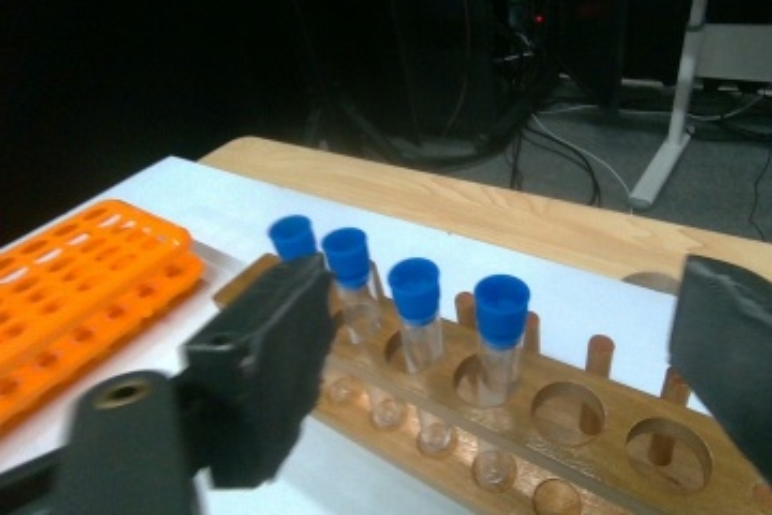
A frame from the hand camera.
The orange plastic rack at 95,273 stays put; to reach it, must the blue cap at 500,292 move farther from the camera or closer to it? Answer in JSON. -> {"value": "farther"}
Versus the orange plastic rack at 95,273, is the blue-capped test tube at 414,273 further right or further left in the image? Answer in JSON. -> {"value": "right"}
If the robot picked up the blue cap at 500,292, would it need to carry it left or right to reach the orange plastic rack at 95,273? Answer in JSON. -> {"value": "left"}
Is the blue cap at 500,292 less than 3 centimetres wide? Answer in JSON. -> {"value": true}
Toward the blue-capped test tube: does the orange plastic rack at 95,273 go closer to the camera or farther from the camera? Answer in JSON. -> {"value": "closer"}
